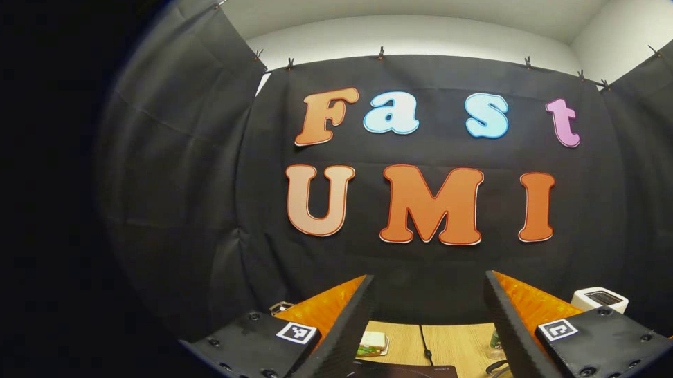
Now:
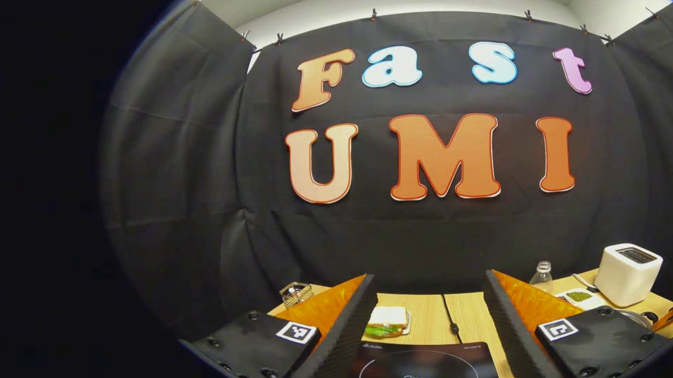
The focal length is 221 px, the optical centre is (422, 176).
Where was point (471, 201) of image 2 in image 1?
[453, 247]
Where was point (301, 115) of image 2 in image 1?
[303, 150]
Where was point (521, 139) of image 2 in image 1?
[505, 193]
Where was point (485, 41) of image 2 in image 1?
[481, 93]
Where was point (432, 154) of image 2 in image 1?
[420, 203]
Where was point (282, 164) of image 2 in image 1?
[281, 193]
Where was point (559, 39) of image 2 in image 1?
[554, 89]
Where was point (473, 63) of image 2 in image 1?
[468, 116]
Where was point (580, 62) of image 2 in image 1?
[571, 113]
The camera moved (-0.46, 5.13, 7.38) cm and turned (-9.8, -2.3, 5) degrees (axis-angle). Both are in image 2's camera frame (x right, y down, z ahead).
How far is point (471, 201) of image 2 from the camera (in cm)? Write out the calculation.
Match in image 1: (453, 247)
Lens distortion: too large to triangulate
Depth ≈ 70.3 cm
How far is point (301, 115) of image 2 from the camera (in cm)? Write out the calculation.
Match in image 1: (303, 150)
Lens distortion: too large to triangulate
Depth ≈ 77.9 cm
